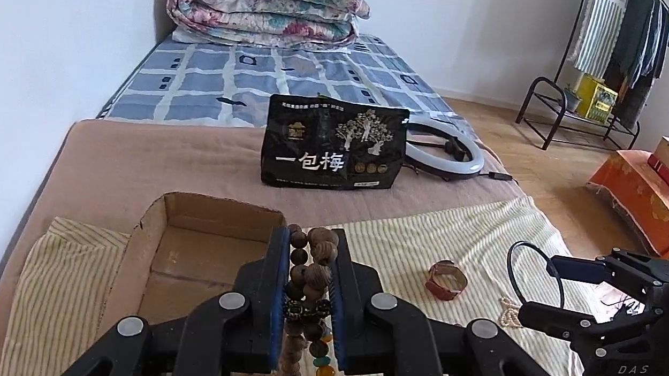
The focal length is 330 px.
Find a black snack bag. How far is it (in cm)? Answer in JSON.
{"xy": [320, 141], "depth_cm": 51.7}
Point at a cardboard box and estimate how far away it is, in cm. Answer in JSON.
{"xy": [186, 252], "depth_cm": 38.6}
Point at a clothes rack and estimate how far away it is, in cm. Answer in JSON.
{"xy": [555, 102], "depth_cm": 168.7}
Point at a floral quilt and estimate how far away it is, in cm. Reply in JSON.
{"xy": [230, 1], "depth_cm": 104.4}
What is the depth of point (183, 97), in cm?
76.3
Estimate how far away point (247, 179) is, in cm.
54.1
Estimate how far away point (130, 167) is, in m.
0.502
